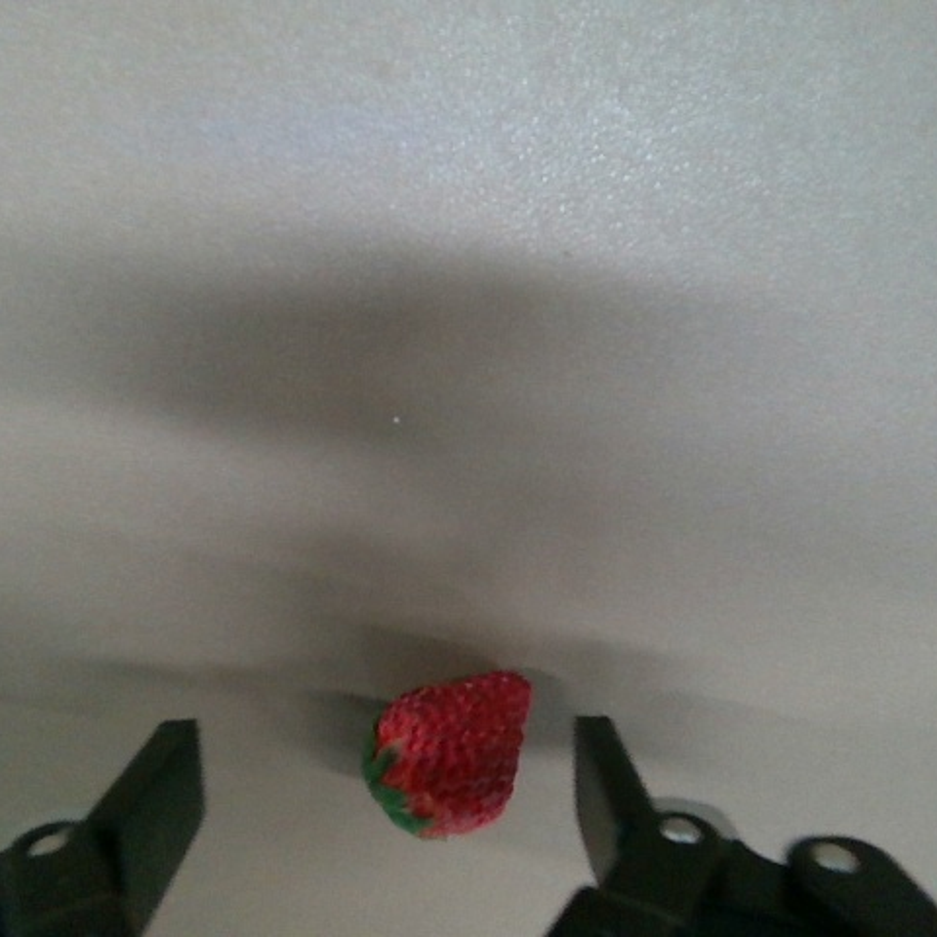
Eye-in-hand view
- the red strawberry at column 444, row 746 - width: 3.1 cm
